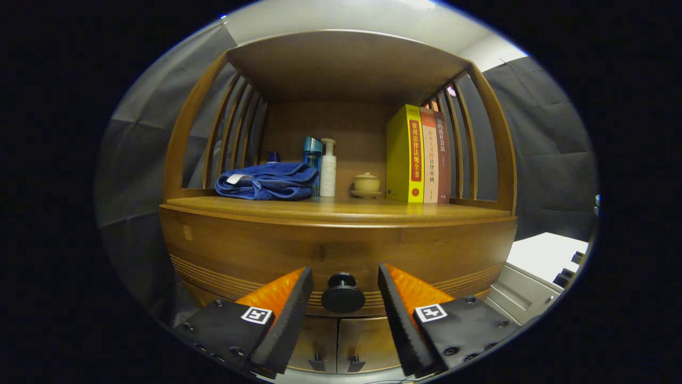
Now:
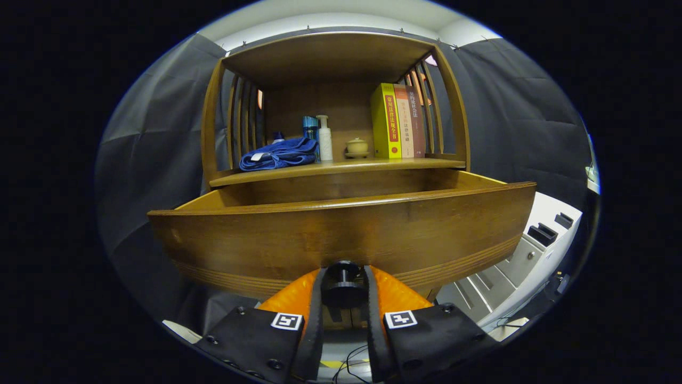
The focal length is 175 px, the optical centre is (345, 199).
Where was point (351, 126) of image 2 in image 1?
[362, 157]
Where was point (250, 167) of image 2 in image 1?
[225, 191]
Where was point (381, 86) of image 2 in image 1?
[406, 108]
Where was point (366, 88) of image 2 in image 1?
[384, 112]
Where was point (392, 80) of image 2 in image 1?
[416, 103]
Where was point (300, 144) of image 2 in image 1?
[294, 171]
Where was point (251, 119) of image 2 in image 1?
[244, 130]
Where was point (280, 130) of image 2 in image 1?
[276, 151]
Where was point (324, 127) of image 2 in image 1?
[329, 154]
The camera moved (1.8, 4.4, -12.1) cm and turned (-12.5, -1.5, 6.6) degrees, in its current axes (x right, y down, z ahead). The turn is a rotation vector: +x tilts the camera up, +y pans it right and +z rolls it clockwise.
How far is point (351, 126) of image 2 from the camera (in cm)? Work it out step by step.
Same point in image 1: (362, 157)
Lens distortion: too large to triangulate
Depth by eye ≈ 61.2 cm
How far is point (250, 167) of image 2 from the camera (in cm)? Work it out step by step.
Same point in image 1: (225, 191)
Lens distortion: too large to triangulate
Depth by eye ≈ 39.6 cm
